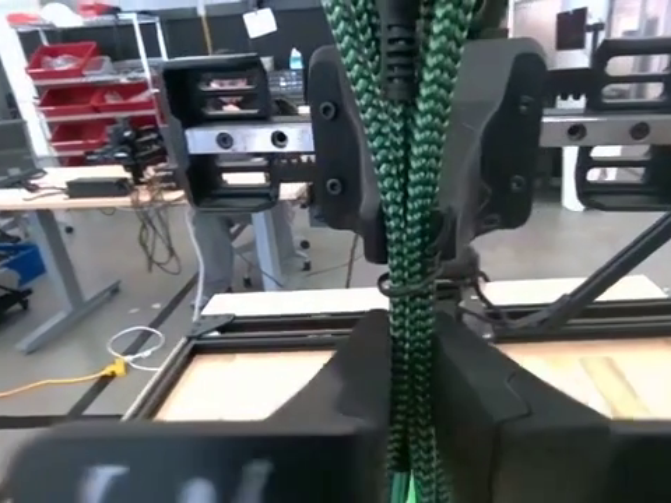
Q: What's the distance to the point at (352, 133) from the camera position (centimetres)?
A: 14.6 centimetres.
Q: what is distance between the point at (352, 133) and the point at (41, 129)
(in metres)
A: 5.486 metres.
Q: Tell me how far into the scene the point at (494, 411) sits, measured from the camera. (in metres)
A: 0.061 metres.
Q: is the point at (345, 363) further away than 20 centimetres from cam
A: No.
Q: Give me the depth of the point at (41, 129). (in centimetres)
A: 465.8 centimetres.
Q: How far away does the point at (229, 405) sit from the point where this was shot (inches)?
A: 22.2 inches.
